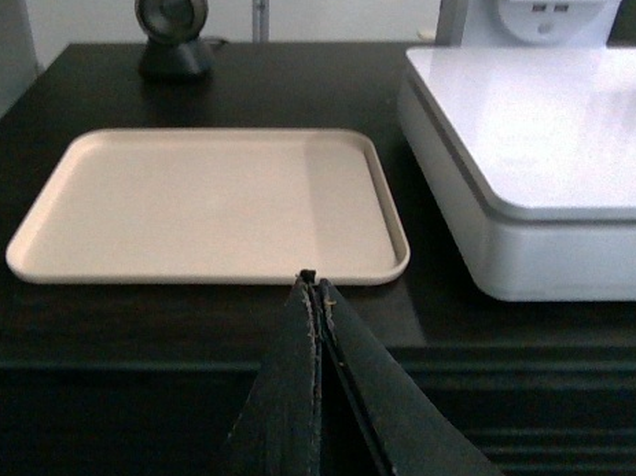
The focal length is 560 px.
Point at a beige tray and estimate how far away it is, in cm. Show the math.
Position in the image: (186, 205)
Endpoints: (33, 206), (393, 206)
Span in the image = 393 − 33 = 360 px
Real span ≈ 30.3 cm
Distance = focal length × real span / span in the image = 560 × 30.3 / 360 = 47.1 cm
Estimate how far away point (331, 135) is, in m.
0.572
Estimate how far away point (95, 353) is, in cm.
36.1
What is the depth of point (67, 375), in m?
0.367
